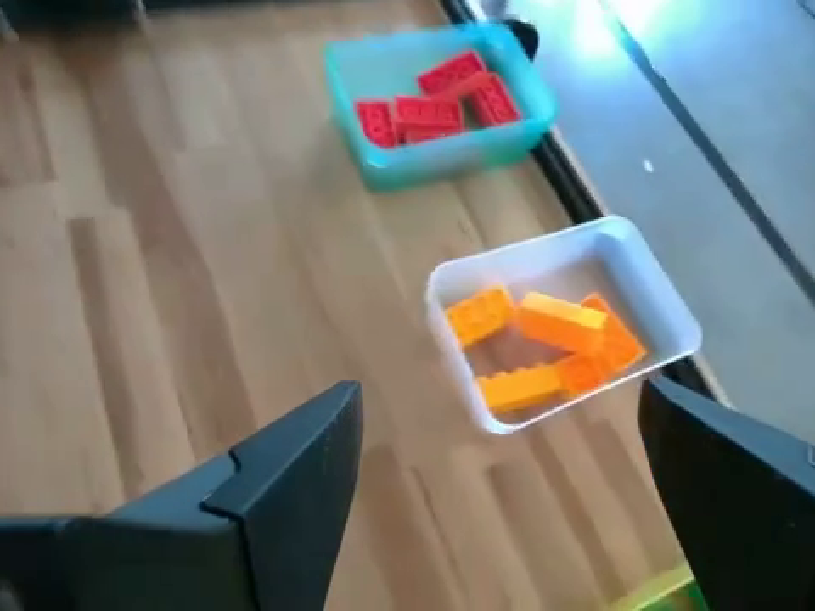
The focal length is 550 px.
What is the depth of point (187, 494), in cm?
6.3
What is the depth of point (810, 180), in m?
1.979
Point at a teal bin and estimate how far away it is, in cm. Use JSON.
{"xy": [374, 65], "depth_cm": 50.1}
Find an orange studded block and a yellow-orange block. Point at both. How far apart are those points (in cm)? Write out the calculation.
Orange studded block: at (583, 370), depth ~ 43.0 cm
Yellow-orange block: at (515, 389), depth ~ 40.6 cm
Difference in the image plane ~ 5.7 cm
Depth difference = 43.0 - 40.6 = 2.4 cm
Straight-line distance = sqrt(difference in the image plane**2 + depth difference**2) = sqrt(5.7**2 + 2.4**2) = 6.2 cm
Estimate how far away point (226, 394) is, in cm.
38.8
